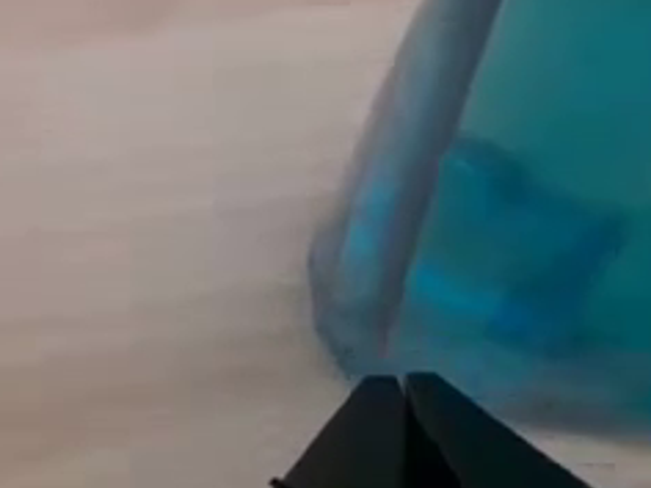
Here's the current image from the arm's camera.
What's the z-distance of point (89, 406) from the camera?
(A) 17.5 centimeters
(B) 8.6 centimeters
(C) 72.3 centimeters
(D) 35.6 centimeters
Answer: (A) 17.5 centimeters
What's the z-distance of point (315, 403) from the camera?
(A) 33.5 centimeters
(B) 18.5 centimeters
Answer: (B) 18.5 centimeters
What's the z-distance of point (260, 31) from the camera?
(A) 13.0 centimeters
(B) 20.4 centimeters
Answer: (B) 20.4 centimeters
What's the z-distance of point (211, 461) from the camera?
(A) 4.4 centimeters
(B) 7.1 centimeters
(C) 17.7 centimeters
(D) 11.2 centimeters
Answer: (C) 17.7 centimeters
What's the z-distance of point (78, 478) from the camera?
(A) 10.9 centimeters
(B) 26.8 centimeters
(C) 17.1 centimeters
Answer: (C) 17.1 centimeters
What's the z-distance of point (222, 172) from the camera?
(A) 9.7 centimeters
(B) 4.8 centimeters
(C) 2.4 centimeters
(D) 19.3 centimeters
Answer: (D) 19.3 centimeters
